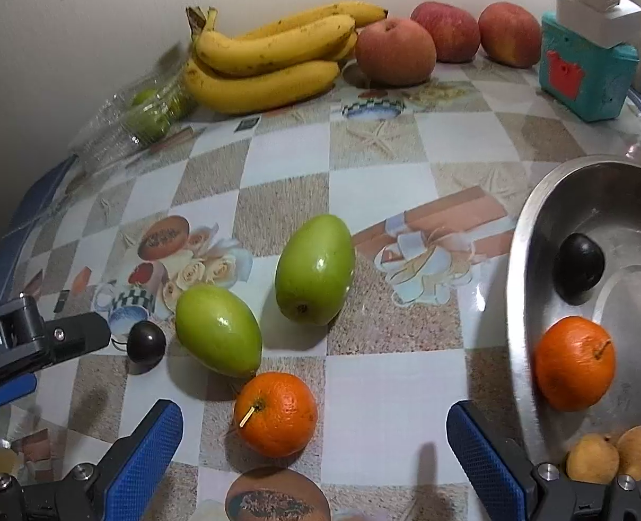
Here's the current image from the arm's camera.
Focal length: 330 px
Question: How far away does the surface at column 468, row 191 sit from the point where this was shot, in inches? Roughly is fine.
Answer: 7

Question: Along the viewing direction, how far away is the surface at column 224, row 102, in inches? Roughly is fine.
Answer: 11

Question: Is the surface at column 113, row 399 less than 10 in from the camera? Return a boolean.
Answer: true

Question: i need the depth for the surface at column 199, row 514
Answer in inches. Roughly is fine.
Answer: 5

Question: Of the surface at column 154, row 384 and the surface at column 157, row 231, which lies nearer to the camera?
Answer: surface at column 154, row 384

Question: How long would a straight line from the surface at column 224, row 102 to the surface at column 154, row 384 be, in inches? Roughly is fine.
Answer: 10

